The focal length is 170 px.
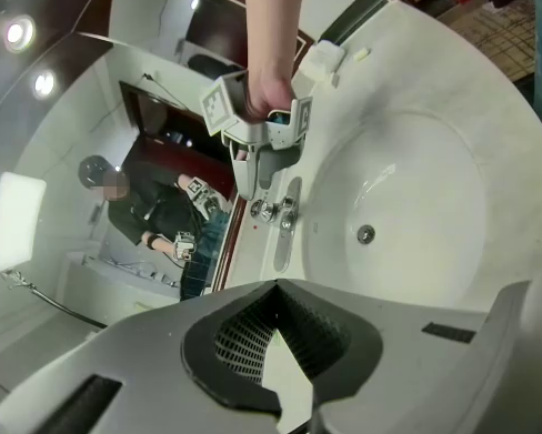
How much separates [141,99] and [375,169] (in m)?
1.817

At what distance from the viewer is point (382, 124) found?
29.3 cm

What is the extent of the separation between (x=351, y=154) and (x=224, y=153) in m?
1.922

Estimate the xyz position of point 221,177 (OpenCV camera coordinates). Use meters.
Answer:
(-0.571, -0.453, 1.851)

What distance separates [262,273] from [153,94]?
1384mm

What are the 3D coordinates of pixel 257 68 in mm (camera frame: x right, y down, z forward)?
(-19, -187, 164)

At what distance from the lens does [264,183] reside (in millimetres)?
301

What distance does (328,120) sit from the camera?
43.5 centimetres

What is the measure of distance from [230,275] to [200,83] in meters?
1.051

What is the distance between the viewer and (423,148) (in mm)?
233

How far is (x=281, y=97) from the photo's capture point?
0.600 ft

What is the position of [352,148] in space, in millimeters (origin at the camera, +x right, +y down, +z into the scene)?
(203, -167, 367)

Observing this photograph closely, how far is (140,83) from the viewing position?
77.9 cm

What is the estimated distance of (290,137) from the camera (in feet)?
0.646

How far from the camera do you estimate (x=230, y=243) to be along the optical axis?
461 mm

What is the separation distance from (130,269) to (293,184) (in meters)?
2.299

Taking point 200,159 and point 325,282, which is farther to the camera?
point 200,159

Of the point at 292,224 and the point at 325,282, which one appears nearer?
the point at 325,282

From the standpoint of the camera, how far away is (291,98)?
185mm

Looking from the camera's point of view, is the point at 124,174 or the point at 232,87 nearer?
the point at 232,87

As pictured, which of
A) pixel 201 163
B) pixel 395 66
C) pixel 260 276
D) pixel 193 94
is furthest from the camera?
pixel 201 163

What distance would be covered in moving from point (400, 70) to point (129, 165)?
139.5cm

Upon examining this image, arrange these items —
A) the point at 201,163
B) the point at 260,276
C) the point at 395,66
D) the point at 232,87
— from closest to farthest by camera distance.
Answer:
the point at 232,87, the point at 395,66, the point at 260,276, the point at 201,163
